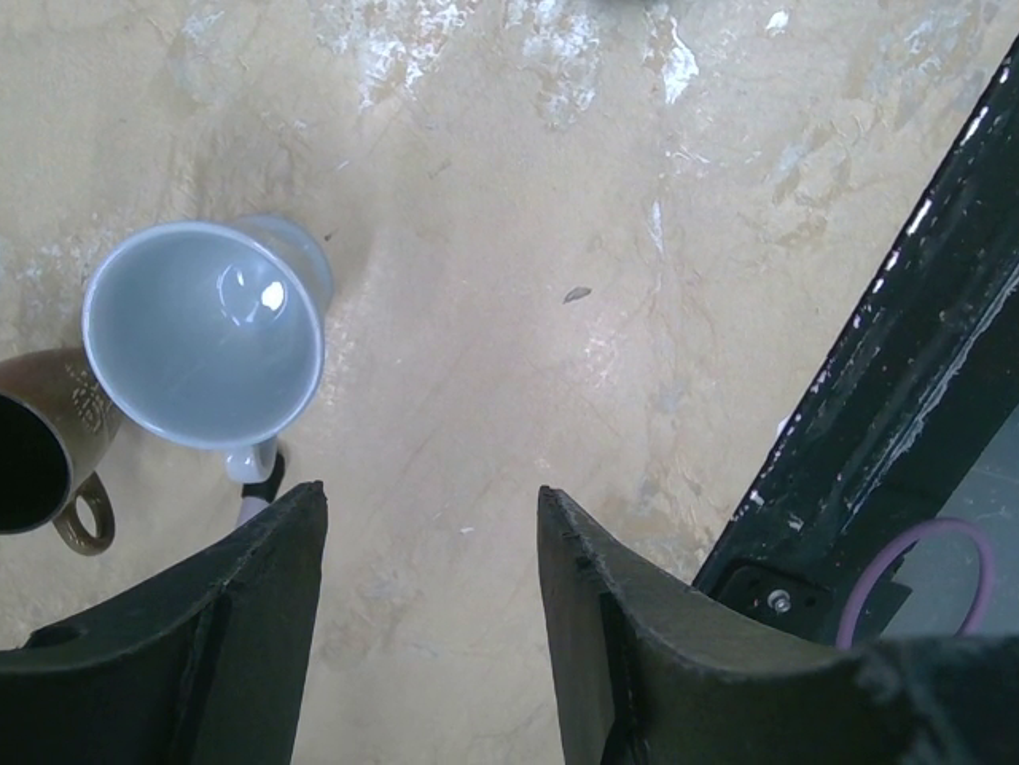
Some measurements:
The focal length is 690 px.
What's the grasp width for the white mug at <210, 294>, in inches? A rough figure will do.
3

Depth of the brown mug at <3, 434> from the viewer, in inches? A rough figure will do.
12

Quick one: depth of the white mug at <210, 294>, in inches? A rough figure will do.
12

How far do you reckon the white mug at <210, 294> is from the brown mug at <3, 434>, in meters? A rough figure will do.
0.12

